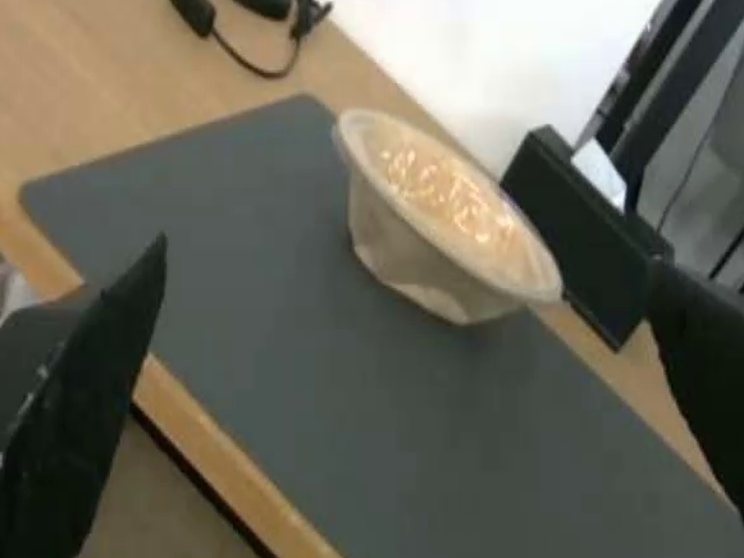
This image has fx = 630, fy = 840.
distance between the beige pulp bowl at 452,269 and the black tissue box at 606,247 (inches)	12.3
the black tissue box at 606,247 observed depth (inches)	27.4
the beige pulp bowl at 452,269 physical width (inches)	6.9
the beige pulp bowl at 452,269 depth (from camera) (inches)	18.2
